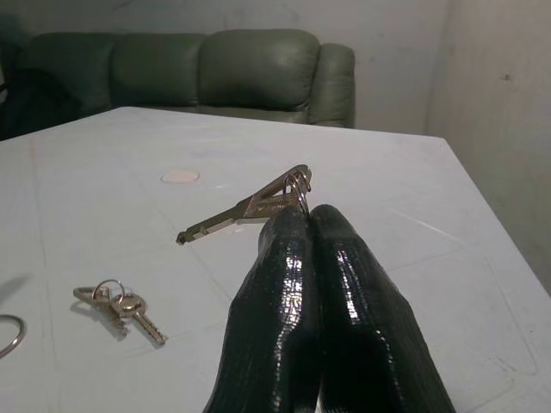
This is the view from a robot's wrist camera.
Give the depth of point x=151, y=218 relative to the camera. 35.1 cm from the camera.
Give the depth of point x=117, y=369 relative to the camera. 19.1 cm from the camera.
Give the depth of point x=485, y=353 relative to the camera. 20.8 cm from the camera.
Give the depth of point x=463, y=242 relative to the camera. 32.6 cm from the camera.
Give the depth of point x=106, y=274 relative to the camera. 26.4 cm from the camera.
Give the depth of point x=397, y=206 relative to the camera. 39.5 cm from the camera.
